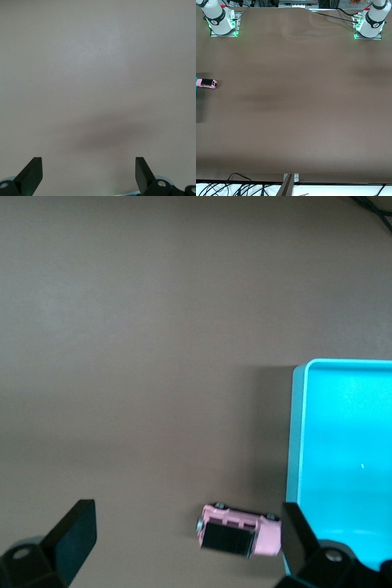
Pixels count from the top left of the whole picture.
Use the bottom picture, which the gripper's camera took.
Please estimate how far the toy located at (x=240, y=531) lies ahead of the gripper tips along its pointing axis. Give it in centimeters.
In the gripper's forward direction, the gap from the tips to the toy located at (x=240, y=531) measures 25.8 centimeters.
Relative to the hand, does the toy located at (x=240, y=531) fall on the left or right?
Relative to the end effector, the toy located at (x=240, y=531) falls on the right.
